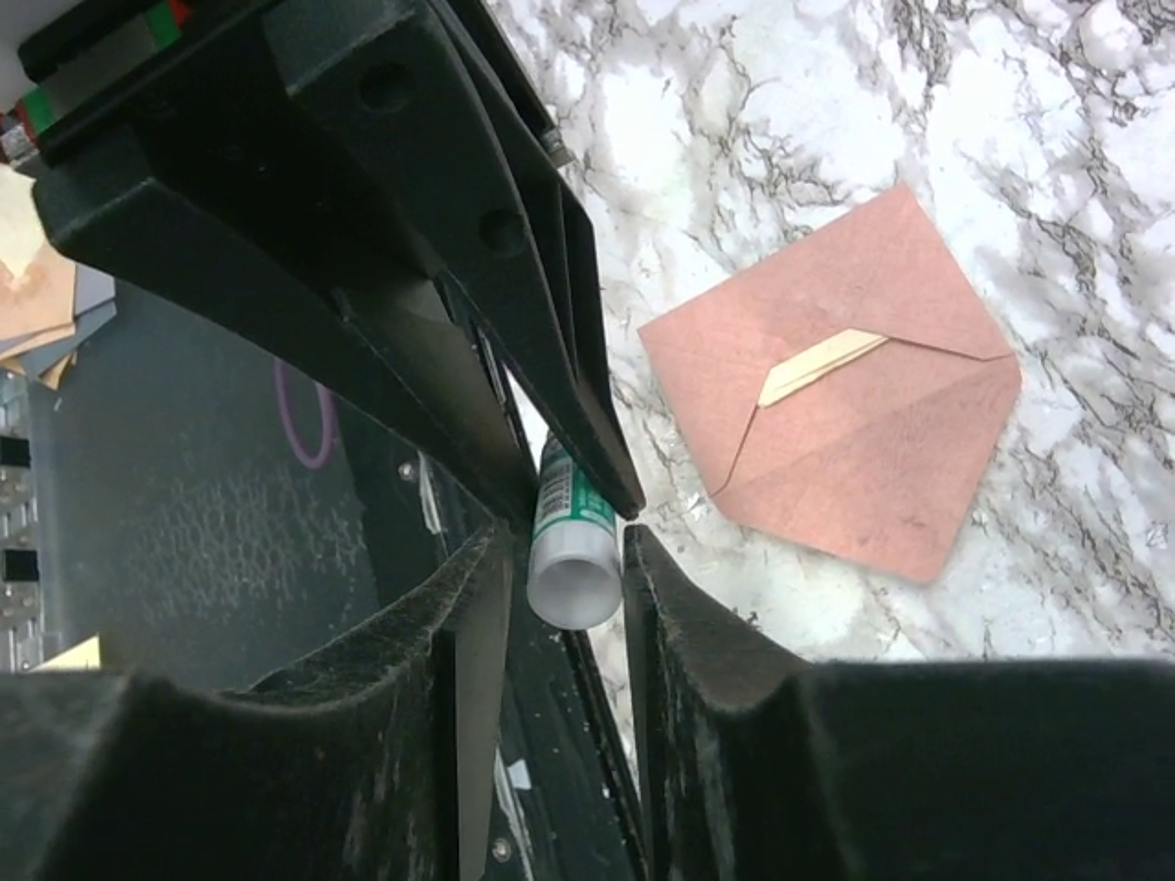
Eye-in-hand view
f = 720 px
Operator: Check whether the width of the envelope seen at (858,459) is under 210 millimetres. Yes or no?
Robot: Yes
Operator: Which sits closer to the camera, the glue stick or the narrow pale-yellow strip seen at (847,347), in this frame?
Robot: glue stick
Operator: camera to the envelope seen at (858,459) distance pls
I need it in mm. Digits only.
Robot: 362
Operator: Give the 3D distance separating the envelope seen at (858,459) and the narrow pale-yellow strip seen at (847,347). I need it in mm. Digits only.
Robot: 60
